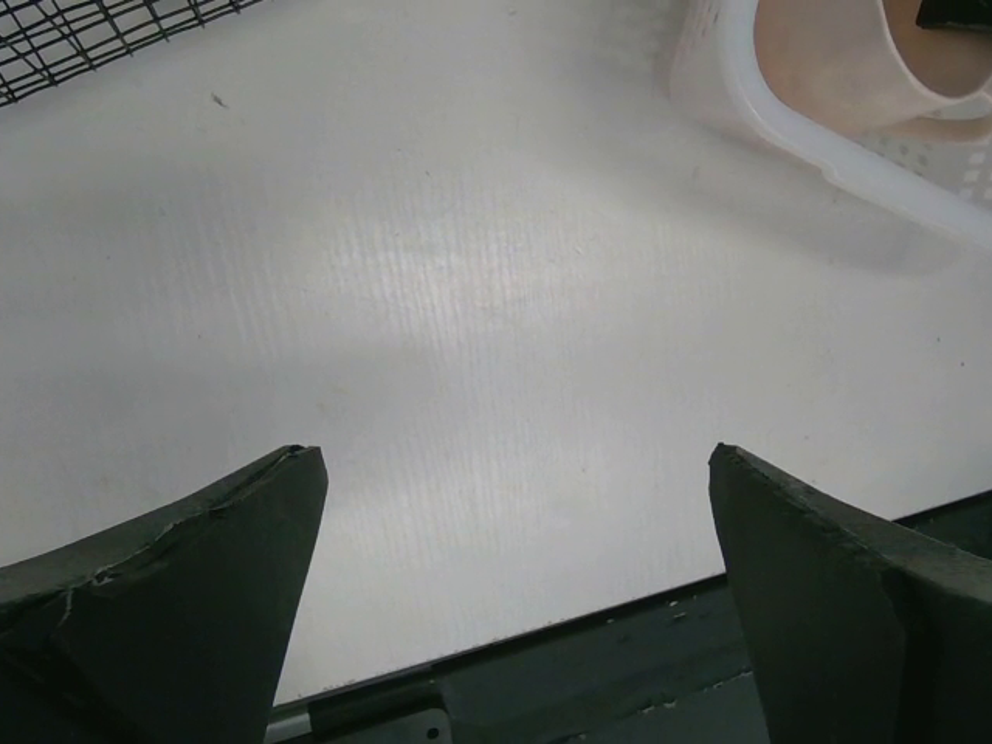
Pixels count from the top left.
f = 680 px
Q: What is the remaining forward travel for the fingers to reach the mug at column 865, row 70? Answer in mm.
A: 192 millimetres
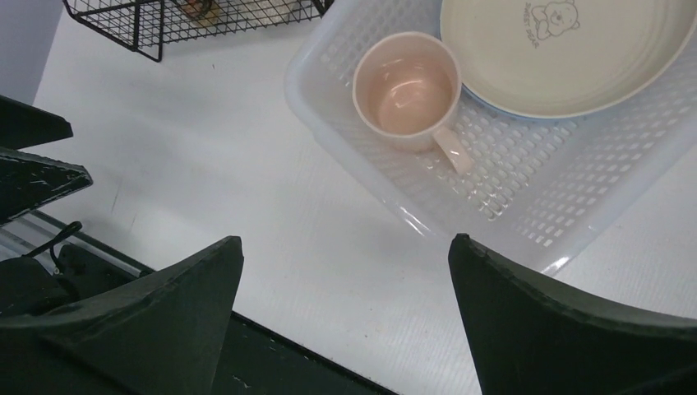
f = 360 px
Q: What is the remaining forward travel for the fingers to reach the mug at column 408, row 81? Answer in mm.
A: 254 millimetres
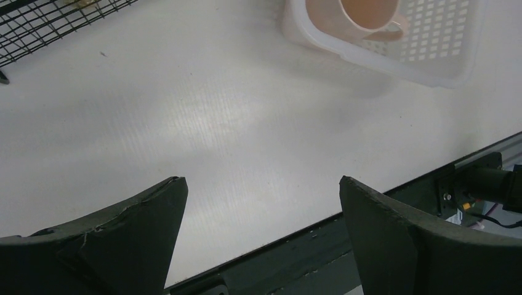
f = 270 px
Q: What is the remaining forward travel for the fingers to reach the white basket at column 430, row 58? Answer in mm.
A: 253 millimetres
